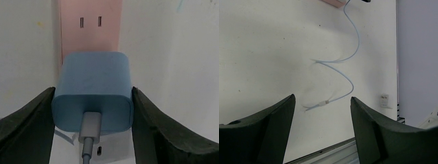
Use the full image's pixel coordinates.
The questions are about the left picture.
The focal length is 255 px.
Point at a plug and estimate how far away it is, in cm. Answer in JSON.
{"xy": [92, 81], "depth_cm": 13.3}
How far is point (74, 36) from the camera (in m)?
0.17
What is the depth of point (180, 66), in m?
0.25
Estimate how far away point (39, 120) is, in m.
0.11
